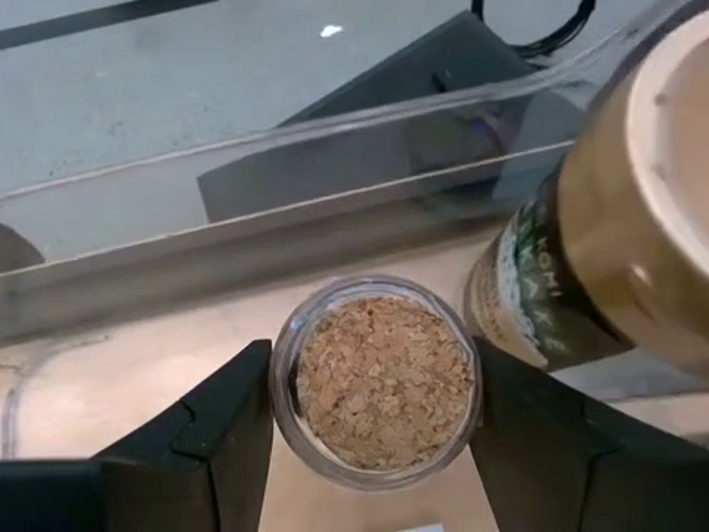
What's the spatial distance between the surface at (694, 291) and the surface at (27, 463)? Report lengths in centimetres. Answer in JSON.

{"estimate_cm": 8.1}

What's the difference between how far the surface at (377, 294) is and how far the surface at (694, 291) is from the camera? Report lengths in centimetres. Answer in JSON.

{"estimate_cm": 2.0}

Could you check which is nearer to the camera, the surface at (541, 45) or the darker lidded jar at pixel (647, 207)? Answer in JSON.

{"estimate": "darker lidded jar at pixel (647, 207)"}

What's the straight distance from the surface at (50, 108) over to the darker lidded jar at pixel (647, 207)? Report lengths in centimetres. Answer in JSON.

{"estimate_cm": 139.2}

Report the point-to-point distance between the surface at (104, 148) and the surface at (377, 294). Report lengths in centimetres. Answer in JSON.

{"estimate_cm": 121.2}

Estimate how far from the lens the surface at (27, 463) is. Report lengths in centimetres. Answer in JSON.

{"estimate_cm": 3.4}

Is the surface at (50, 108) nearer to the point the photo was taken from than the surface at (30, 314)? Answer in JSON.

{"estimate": false}

